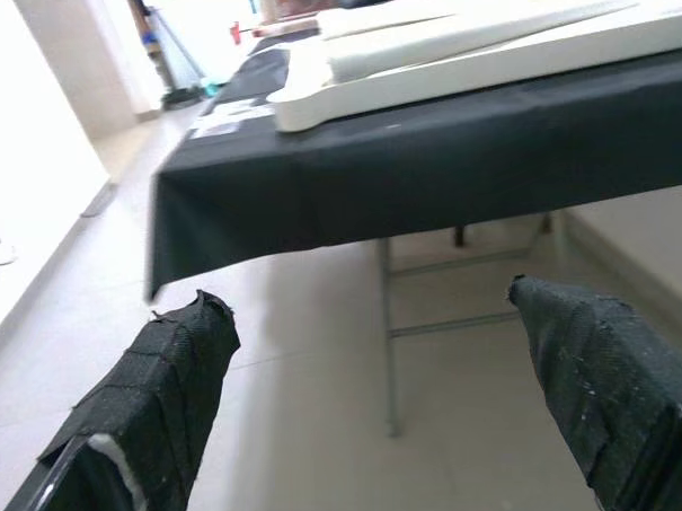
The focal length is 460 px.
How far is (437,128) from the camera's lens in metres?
0.449

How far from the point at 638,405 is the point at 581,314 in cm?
1.9

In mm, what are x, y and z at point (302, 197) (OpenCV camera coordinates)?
(-40, -60, 479)

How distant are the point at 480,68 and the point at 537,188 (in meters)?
0.148

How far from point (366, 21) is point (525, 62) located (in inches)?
13.90

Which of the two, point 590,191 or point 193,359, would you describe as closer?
point 193,359

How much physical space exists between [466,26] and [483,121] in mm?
137

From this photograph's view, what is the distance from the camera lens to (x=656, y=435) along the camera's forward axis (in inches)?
2.38

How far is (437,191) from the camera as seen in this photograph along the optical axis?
46.6cm

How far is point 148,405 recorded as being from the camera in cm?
6.6

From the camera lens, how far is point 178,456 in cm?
7.5

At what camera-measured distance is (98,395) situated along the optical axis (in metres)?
0.068

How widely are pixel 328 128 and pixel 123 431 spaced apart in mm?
470

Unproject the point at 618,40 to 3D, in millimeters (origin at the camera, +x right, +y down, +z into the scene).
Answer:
(301, -234, 490)

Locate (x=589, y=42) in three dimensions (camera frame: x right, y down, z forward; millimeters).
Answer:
(269, -231, 490)

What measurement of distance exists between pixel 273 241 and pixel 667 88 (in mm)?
415

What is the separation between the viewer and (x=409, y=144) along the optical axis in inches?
17.80

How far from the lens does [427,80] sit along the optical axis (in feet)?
1.635

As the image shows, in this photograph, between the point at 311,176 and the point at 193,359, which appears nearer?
the point at 193,359

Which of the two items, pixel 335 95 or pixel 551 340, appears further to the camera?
pixel 335 95

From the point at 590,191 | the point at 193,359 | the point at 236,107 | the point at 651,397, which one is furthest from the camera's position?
the point at 236,107

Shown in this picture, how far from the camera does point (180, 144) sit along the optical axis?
56.2cm

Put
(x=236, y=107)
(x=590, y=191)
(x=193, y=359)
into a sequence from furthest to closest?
(x=236, y=107)
(x=590, y=191)
(x=193, y=359)
